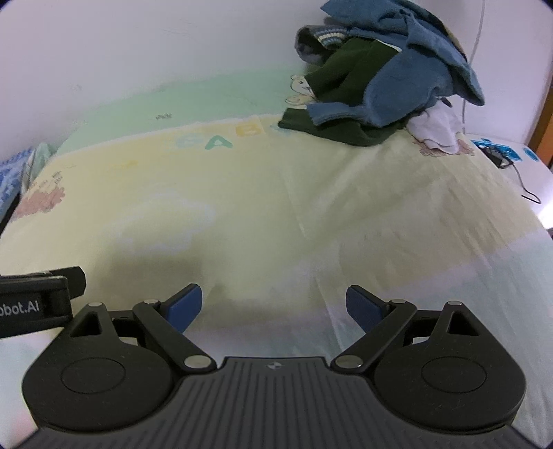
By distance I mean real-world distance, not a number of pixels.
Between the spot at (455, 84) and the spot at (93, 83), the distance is 75 centimetres.
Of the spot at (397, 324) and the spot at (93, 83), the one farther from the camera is the spot at (93, 83).
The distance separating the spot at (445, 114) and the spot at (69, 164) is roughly 60 centimetres.
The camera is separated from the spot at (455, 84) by 31 centimetres.
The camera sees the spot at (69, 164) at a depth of 31 centimetres.
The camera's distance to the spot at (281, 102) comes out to 40 centimetres.
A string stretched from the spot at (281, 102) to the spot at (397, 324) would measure 41 centimetres.
